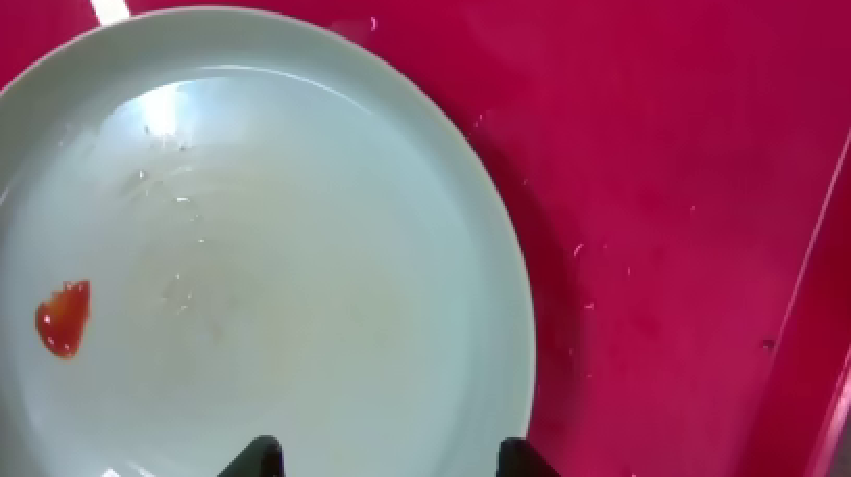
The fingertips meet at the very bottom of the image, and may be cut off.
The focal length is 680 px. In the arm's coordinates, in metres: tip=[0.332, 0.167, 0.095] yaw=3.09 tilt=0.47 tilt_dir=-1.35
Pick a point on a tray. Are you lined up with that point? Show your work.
Tray: at (685, 17)
Going straight down, the gripper lands at: (438, 350)
Error right in the image ≈ 0.068 m
Error up in the image ≈ 0.094 m
Image right, in the arm's axes = (cos(yaw), sin(yaw)) = (cos(3.09), sin(3.09)) = (-0.999, 0.052)
Image up, in the arm's axes = (-sin(yaw), cos(yaw)) = (-0.052, -0.999)
Move = error right × image right + error up × image up = 0.068 × (-0.999, 0.052) + 0.094 × (-0.052, -0.999) = (-0.073, -0.090) m
Target = tip + move = (0.332, 0.167) + (-0.073, -0.090) = (0.259, 0.077) m
Length of the move = √((-0.073)² + (-0.090)²) = 0.116 m
Lined up (within 0.02 m)? 0.116 ≥ 0.02, so no
